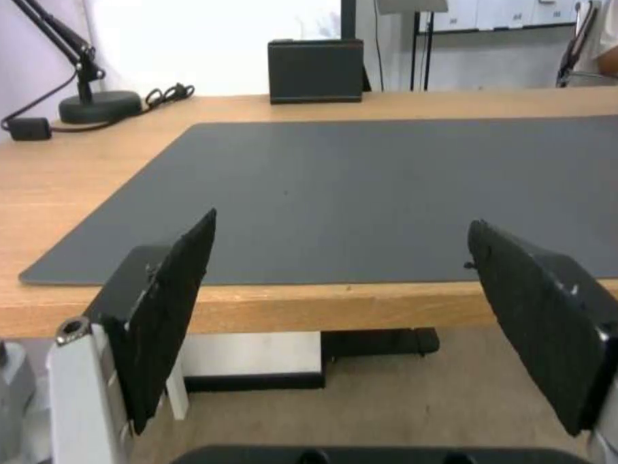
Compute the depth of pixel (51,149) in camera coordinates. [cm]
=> 52.8 cm
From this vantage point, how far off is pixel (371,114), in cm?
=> 63.4 cm
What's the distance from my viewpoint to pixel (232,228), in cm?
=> 31.8 cm
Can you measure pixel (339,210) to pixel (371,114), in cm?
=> 34.3 cm
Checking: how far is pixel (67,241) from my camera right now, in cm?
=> 30.8 cm
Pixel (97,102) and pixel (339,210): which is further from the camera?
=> Pixel (97,102)
